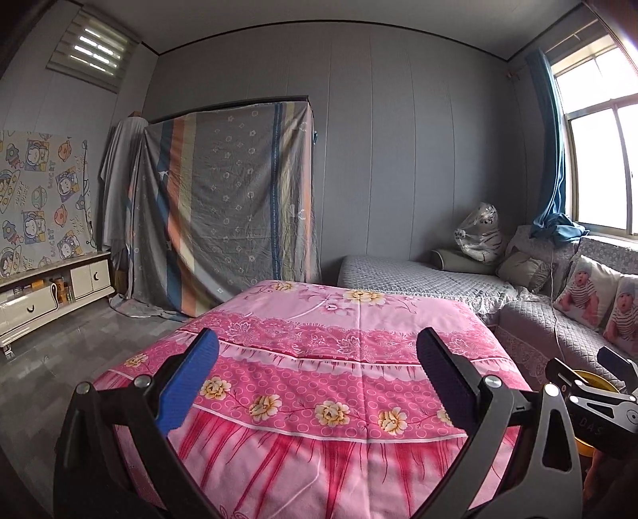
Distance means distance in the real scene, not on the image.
distance pixel (347,184) to pixel (287,301) = 1.595 metres
pixel (188,421) camera depth = 0.224 metres
distance camera to pixel (364,418) = 0.269 metres
pixel (188,421) to pixel (364,418) straight line = 0.227 metres
larger camera distance pixel (347,184) or pixel (460,278) = Pixel (347,184)
pixel (287,301) observed depth = 0.677 metres
pixel (211,192) distance from lens = 1.599 metres
viewer distance to pixel (331,468) = 0.187 metres
